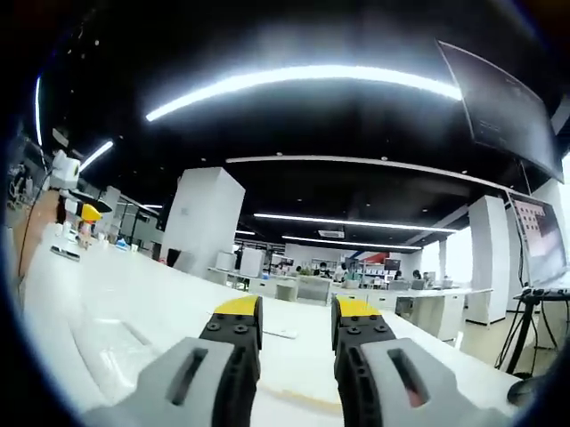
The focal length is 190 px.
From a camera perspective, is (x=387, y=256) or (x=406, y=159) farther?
(x=387, y=256)

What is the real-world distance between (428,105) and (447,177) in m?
1.701

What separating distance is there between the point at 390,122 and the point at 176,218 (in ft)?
12.821

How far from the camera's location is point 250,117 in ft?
7.593

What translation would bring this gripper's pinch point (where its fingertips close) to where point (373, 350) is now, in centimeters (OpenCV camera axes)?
(1.9, -0.4, -7.3)

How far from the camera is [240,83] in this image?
1.604 m

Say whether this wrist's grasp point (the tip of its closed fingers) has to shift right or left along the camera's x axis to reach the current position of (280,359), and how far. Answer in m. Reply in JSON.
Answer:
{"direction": "left", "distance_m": 0.040}

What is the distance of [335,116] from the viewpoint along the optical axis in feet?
6.955

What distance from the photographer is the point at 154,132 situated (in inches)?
98.98

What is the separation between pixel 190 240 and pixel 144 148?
2.396 meters

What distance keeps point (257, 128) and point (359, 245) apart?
3995mm

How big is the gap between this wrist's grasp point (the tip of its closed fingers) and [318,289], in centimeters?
221.3

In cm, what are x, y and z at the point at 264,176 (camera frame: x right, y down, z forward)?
(-62.1, -81.0, 366.9)

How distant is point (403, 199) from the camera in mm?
3577

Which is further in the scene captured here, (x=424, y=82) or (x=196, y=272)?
(x=196, y=272)

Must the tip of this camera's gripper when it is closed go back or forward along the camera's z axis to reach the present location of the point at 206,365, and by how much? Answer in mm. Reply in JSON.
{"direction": "back", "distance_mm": 83}

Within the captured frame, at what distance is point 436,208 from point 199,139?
5233 millimetres

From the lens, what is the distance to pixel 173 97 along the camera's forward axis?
5.780 ft

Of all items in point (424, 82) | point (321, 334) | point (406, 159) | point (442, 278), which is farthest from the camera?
point (442, 278)

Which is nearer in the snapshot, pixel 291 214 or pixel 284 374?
pixel 284 374

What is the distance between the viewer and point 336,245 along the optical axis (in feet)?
16.513

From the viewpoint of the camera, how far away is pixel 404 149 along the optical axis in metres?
2.358

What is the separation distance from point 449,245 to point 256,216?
581.4cm

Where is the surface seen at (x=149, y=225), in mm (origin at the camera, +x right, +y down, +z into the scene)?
(-4070, 236, 4079)

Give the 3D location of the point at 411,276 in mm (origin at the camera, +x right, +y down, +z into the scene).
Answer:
(3415, 1748, 4594)

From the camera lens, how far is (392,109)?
180.9 cm

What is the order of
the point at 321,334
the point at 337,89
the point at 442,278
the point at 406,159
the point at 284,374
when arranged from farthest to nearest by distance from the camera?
the point at 442,278 → the point at 406,159 → the point at 337,89 → the point at 321,334 → the point at 284,374
